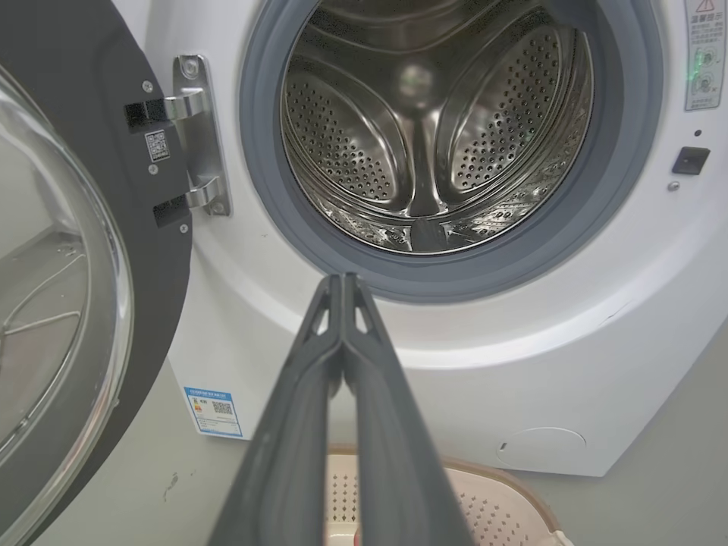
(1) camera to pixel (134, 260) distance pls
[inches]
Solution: Pixel (134, 260) sits about 10.9 inches away.
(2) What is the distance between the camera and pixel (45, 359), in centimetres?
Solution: The depth is 24.8 centimetres.
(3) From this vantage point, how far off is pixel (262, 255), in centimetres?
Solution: Close to 39.5 centimetres.
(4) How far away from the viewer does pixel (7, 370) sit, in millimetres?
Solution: Maybe 231 millimetres.
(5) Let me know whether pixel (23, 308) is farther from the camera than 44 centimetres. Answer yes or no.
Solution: No
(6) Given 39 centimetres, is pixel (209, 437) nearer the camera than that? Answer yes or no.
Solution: No
